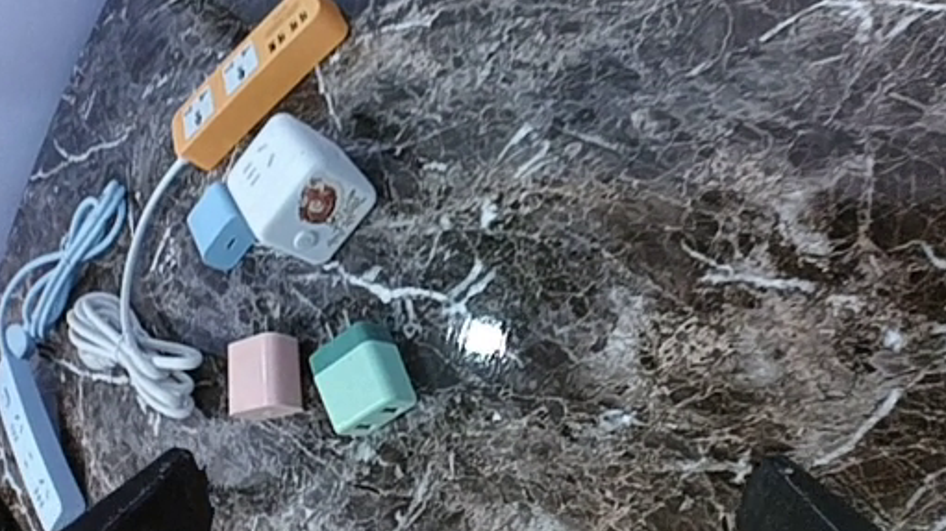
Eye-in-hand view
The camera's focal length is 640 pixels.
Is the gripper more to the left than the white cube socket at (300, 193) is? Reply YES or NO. NO
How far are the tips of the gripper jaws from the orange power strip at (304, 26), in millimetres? That's about 373 millimetres.
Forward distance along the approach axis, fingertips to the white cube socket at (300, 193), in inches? Still 8.7 inches.
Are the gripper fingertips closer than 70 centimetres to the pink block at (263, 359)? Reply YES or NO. YES
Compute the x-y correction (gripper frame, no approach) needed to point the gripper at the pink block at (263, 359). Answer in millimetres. Aligning the claw with the pink block at (263, 359) in the gripper's own frame takes 116 millimetres to the left and 142 millimetres down.
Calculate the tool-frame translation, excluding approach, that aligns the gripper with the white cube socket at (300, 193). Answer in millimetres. Move the gripper 90 millimetres to the left and 58 millimetres down.
